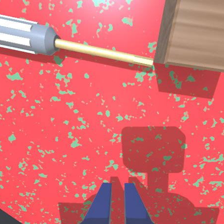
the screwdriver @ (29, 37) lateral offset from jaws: 4.1 centimeters to the left.
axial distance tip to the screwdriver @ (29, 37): 0.7 centimeters.
